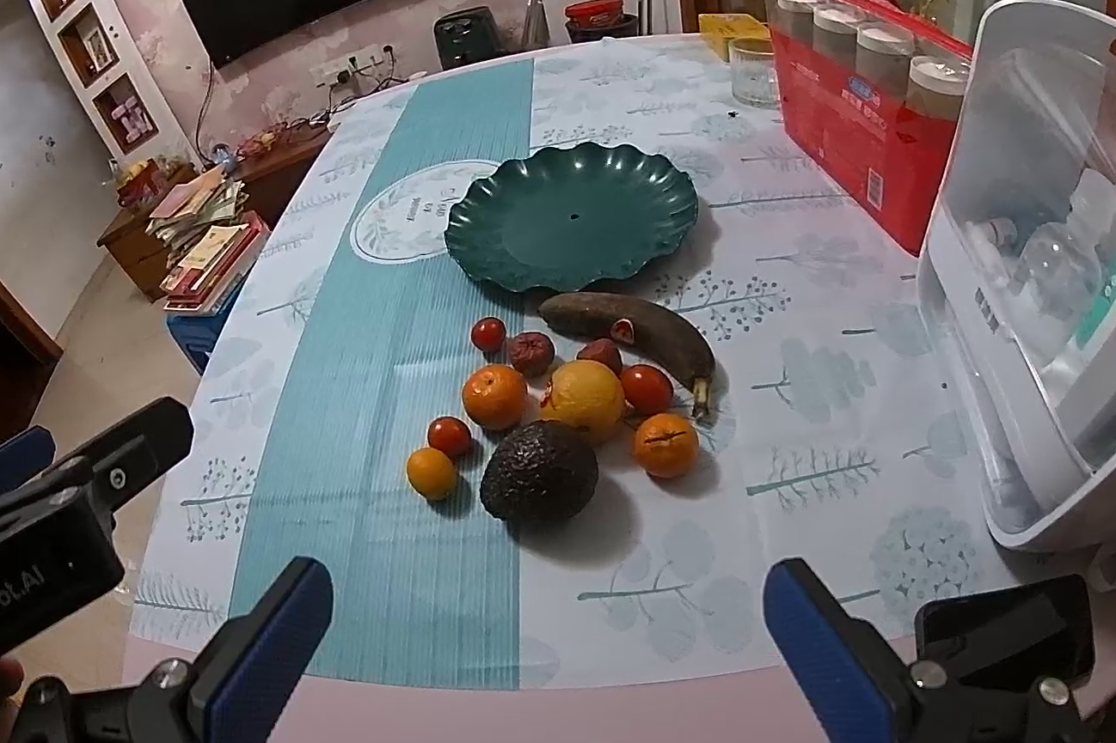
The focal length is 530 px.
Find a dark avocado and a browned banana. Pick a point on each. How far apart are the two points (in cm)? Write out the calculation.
Dark avocado: at (540, 474), depth ≈ 28.8 cm
Browned banana: at (633, 331), depth ≈ 36.9 cm
Gap in the image plane ≈ 11.2 cm
Depth gap = 36.9 − 28.8 = 8.1 cm
Straight-line distance = √(gap in the image plane² + depth gap²) = √(11.2² + 8.1²) = 13.8 cm
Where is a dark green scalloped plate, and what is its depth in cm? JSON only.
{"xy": [573, 223], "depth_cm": 48.4}
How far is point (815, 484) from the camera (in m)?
0.303
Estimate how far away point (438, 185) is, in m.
0.593
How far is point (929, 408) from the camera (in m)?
0.312
